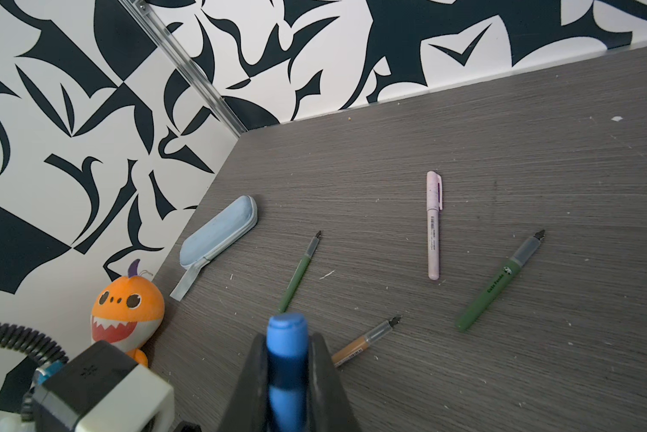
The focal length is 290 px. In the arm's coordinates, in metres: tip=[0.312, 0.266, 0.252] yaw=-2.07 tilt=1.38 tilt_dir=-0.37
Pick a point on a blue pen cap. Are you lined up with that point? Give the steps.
Blue pen cap: pixel (286, 330)
Where the gripper would land if it went straight down: (292, 347)
Offset right in the image ≈ 0.006 m (measured in the arm's xy plane; from this camera angle, the point appears left of the landing spot)
Offset up in the image ≈ -0.001 m
Image right, in the arm's axes = (cos(yaw), sin(yaw)) = (cos(-2.07), sin(-2.07)) = (-0.479, -0.878)
Image up, in the arm's axes = (-sin(yaw), cos(yaw)) = (0.878, -0.479)
Move = offset right × image right + offset up × image up = 0.006 × (-0.479, -0.878) + (-0.001) × (0.878, -0.479) = (-0.004, -0.005) m
Goal = tip + move = (0.312, 0.266) + (-0.004, -0.005) = (0.308, 0.261) m
Distance to move = √((-0.004)² + (-0.005)²) = 0.006 m
Lined up (within 0.02 m)? 0.006 < 0.02, so yes
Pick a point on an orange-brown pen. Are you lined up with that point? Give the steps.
Orange-brown pen: pixel (366, 339)
Where the gripper would land if it went straight down: (292, 347)
Offset right in the image ≈ -0.056 m (measured in the arm's xy plane; from this camera angle, the point appears right of the landing spot)
Offset up in the image ≈ 0.097 m
Image right, in the arm's axes = (cos(yaw), sin(yaw)) = (cos(-2.07), sin(-2.07)) = (-0.479, -0.878)
Image up, in the arm's axes = (-sin(yaw), cos(yaw)) = (0.878, -0.479)
Move = offset right × image right + offset up × image up = -0.056 × (-0.479, -0.878) + 0.097 × (0.878, -0.479) = (0.112, 0.003) m
Goal = tip + move = (0.312, 0.266) + (0.112, 0.003) = (0.424, 0.269) m
Distance to move = √(0.112² + 0.003²) = 0.112 m
Lined up (within 0.02 m)? 0.112 ≥ 0.02, so no
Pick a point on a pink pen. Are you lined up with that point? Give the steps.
Pink pen: pixel (434, 226)
Where the gripper would land if it went straight down: (292, 347)
Offset right in the image ≈ 0.051 m
Offset up in the image ≈ 0.191 m
Image right, in the arm's axes = (cos(yaw), sin(yaw)) = (cos(-2.07), sin(-2.07)) = (-0.479, -0.878)
Image up, in the arm's axes = (-sin(yaw), cos(yaw)) = (0.878, -0.479)
Move = offset right × image right + offset up × image up = 0.051 × (-0.479, -0.878) + 0.191 × (0.878, -0.479) = (0.143, -0.136) m
Goal = tip + move = (0.312, 0.266) + (0.143, -0.136) = (0.455, 0.130) m
Distance to move = √(0.143² + (-0.136)²) = 0.197 m
Lined up (within 0.02 m)? 0.197 ≥ 0.02, so no
